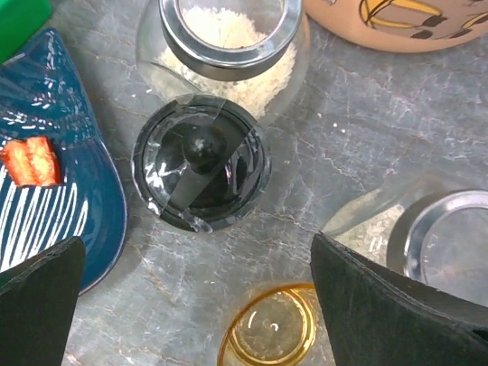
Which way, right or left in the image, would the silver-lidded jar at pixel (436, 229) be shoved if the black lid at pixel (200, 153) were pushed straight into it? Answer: right
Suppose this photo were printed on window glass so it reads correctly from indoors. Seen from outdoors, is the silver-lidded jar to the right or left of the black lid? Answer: left
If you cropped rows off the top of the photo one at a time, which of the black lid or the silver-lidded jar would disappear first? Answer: the black lid
